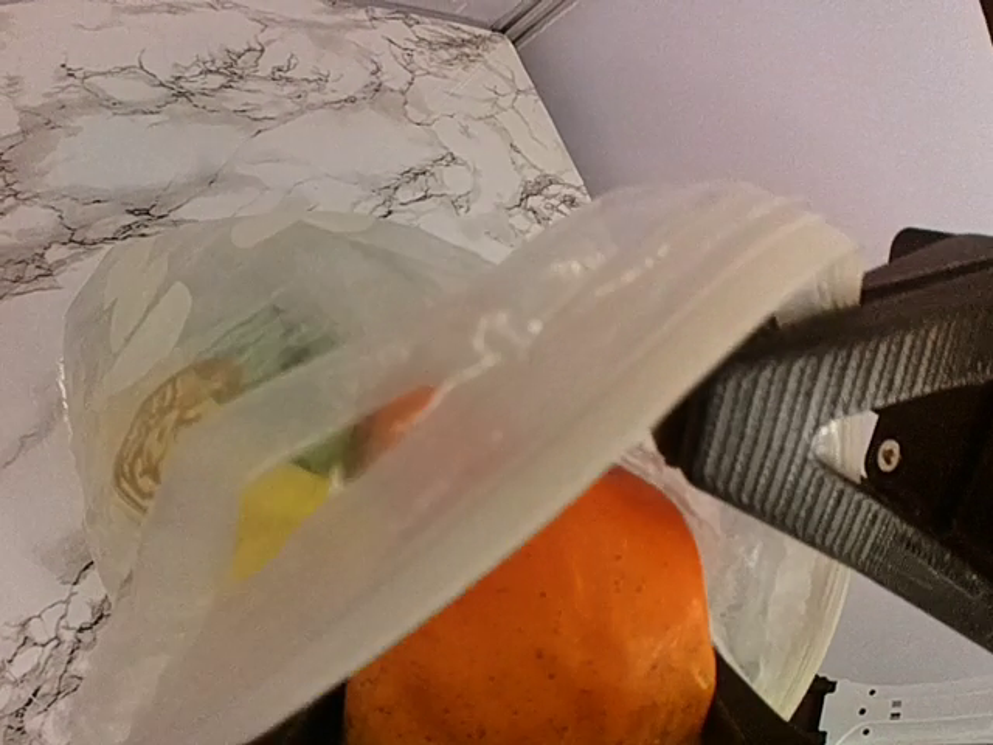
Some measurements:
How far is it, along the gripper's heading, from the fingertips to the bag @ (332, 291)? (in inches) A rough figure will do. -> About 9 in.
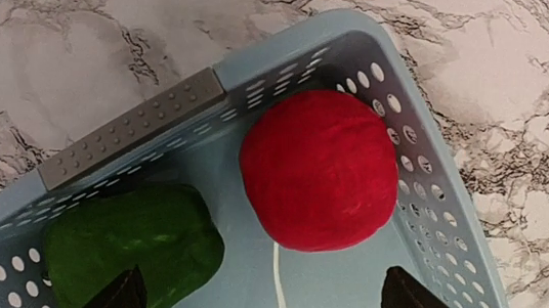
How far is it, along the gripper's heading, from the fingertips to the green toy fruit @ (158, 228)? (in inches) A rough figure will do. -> About 2 in.
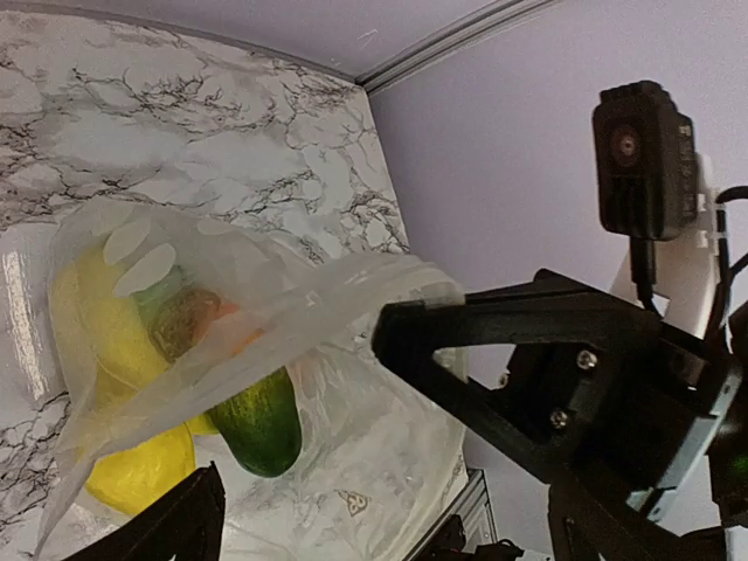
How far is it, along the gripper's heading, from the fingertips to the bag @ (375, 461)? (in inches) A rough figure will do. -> About 10 in.
